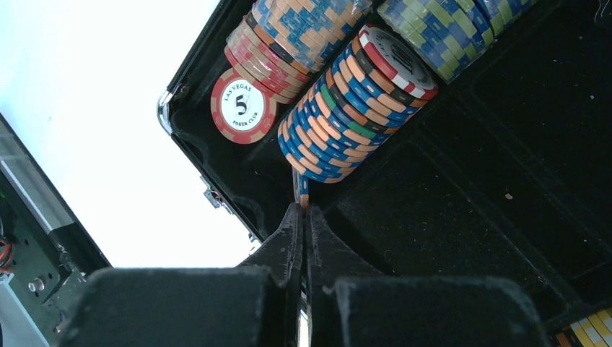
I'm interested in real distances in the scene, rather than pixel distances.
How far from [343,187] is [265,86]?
0.059 m

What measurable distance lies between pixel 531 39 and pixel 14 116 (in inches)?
15.29

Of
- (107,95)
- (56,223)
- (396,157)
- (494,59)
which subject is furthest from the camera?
(56,223)

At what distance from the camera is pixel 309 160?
13.3 cm

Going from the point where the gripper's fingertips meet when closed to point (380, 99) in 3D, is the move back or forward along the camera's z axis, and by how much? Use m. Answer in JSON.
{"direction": "back", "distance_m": 0.035}

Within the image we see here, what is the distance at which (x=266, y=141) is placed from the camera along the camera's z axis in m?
0.160

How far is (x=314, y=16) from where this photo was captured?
118 millimetres

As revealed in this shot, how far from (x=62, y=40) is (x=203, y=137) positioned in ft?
0.561

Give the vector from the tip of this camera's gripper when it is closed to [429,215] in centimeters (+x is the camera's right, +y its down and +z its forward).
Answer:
(6.2, 0.4, 0.5)

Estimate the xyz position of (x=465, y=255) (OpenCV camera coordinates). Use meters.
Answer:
(0.077, 0.040, 0.152)

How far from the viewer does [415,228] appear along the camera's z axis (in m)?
0.158

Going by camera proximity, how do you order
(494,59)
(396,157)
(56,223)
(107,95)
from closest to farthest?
1. (494,59)
2. (396,157)
3. (107,95)
4. (56,223)

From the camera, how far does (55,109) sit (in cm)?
25.5

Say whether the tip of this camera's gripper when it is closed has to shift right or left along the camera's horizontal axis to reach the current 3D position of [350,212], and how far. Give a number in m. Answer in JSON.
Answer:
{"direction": "right", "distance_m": 0.024}

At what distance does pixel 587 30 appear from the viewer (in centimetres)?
11.7

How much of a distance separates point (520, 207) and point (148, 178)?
0.234 m

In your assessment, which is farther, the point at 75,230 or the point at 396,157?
the point at 75,230

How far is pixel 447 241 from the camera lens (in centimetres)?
15.4

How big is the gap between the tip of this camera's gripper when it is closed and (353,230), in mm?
37

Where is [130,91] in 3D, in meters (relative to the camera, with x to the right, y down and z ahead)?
(-0.126, -0.058, 0.220)

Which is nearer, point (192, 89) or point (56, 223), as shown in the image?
point (192, 89)

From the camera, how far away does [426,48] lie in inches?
4.11

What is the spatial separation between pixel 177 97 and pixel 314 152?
0.088 meters

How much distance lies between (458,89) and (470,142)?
3.0cm

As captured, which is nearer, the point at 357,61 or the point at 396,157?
the point at 357,61

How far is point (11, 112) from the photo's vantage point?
27.9 centimetres

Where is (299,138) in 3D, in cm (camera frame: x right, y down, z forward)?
(-0.4, -1.5, 13.2)
